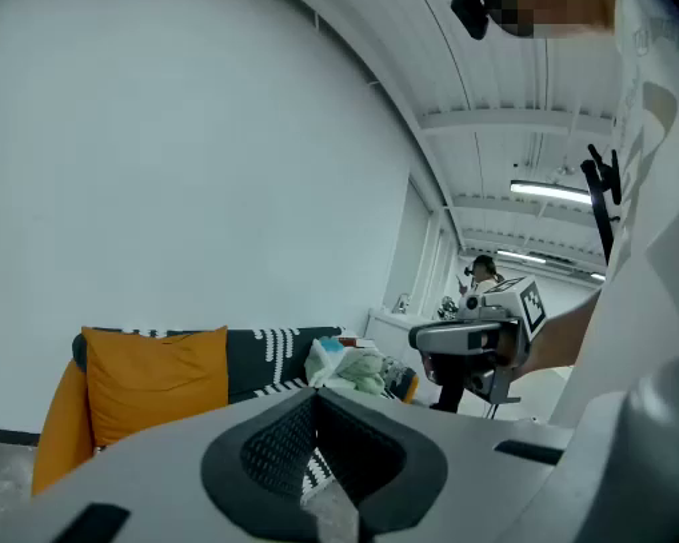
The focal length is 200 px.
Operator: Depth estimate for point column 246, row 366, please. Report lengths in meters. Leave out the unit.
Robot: 0.80
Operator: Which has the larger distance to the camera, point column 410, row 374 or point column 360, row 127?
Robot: point column 360, row 127
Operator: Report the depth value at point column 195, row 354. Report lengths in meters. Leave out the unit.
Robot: 0.53
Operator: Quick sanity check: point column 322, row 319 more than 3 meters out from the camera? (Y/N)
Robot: N
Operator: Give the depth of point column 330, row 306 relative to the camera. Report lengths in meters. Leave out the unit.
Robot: 1.37
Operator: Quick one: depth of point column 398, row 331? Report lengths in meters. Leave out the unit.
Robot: 1.64
